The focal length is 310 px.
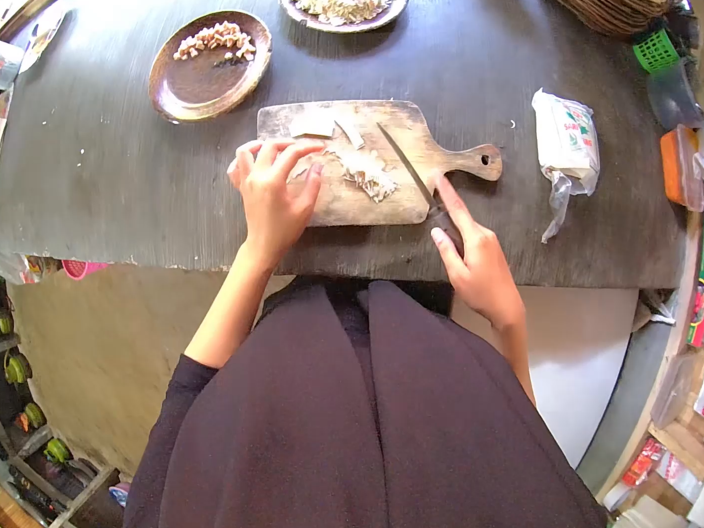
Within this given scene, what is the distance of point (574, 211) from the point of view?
391 mm

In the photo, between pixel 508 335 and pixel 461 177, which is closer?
pixel 508 335

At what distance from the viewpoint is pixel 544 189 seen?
38.1cm

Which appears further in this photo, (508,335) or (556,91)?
(556,91)

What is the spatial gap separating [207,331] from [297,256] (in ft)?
0.491

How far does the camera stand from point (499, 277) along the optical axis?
0.920ft

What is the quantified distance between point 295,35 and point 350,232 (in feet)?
0.989

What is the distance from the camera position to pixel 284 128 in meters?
0.352

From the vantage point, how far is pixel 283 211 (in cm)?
30.6

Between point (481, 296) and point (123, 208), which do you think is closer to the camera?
point (481, 296)

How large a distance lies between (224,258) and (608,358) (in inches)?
37.59

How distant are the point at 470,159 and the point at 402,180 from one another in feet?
0.323

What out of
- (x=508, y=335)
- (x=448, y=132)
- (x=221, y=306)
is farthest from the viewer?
(x=448, y=132)

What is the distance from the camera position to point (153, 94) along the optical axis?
332 mm

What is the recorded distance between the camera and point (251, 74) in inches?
13.25

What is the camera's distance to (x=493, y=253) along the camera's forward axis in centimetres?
28.5

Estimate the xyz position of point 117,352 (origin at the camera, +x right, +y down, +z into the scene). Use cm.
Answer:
(-132.8, 51.7, 132.5)

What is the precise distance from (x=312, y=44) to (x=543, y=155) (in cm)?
36.7

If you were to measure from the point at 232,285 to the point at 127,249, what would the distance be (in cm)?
22.9

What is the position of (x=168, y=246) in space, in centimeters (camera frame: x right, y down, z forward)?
(-26.3, -2.5, 38.6)

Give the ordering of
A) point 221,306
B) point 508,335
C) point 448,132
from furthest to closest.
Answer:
point 448,132 → point 221,306 → point 508,335

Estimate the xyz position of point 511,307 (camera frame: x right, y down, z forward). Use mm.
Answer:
(163, 44, 281)

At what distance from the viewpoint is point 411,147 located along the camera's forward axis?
13.93 inches
